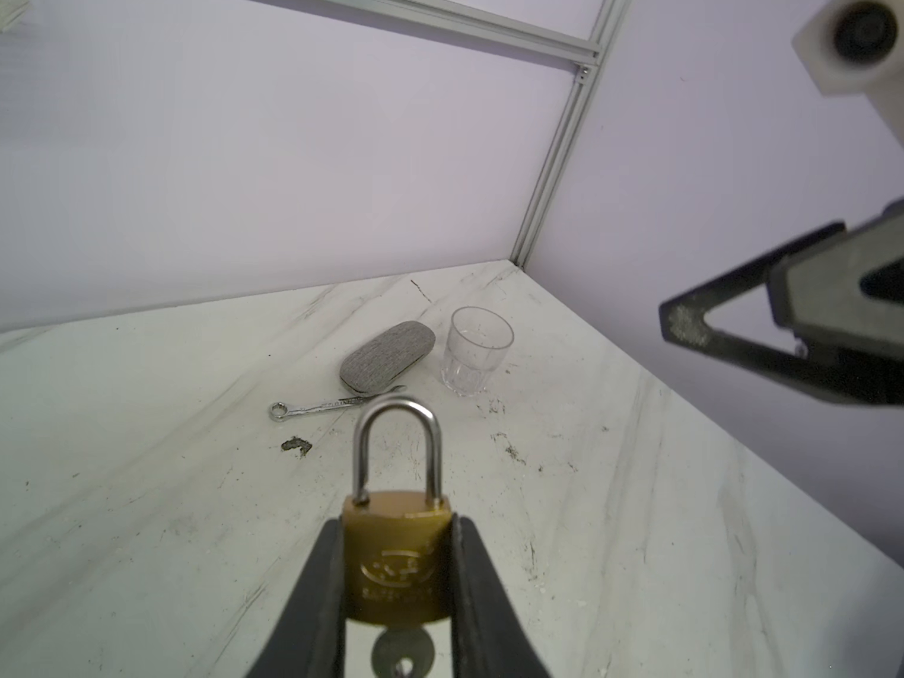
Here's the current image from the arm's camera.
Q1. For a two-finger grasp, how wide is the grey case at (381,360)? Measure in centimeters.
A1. Roughly 5.8 centimeters.

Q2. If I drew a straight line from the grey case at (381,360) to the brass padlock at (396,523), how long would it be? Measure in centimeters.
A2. Roughly 42.4 centimeters.

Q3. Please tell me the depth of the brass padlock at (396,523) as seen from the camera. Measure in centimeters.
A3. Roughly 8.8 centimeters.

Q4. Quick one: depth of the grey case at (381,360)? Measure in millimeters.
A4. Roughly 512 millimeters.

